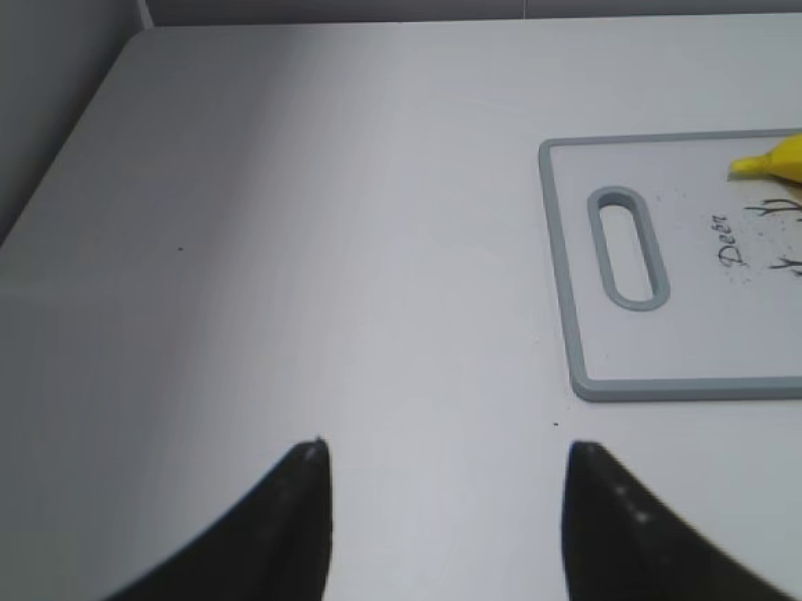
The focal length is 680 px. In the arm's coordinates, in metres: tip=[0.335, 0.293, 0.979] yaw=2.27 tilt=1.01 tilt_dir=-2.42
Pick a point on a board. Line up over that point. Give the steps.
Board: pixel (737, 321)
Going straight down, the gripper lands: below the picture
Error right in the picture ≈ 0.170 m
Error up in the picture ≈ 0.199 m
Picture right, in the arm's axes = (cos(yaw), sin(yaw)) = (cos(2.27), sin(2.27)) = (-0.644, 0.765)
Picture up, in the arm's axes = (-sin(yaw), cos(yaw)) = (-0.765, -0.644)
Move = error right * picture right + error up * picture up = 0.170 * (-0.644, 0.765) + 0.199 * (-0.765, -0.644) = (-0.262, 0.002) m
New position = tip + move = (0.335, 0.293) + (-0.262, 0.002) = (0.073, 0.295) m
Distance to move = sqrt((-0.262)^2 + 0.002^2) = 0.262 m
Lined up to begin with (within 0.02 m)? 0.262 >= 0.02, so no
